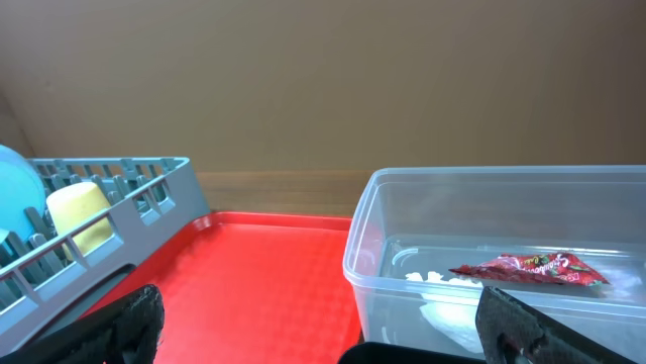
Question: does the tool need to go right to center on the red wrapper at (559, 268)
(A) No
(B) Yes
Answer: (B) Yes

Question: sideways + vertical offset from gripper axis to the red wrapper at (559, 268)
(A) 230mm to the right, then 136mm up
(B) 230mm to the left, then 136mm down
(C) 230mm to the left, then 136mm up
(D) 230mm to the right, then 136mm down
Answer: (D) 230mm to the right, then 136mm down

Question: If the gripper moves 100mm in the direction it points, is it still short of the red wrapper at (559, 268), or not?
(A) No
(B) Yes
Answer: (B) Yes

